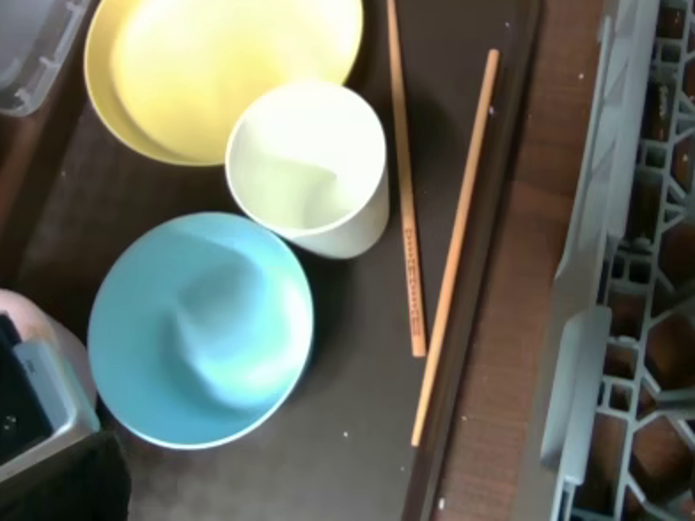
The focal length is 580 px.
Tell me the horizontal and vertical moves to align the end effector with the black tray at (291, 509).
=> 0.058m left, then 0.173m down
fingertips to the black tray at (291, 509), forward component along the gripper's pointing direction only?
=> 0.154m
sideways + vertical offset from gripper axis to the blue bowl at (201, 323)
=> 0.117m left, then 0.096m down
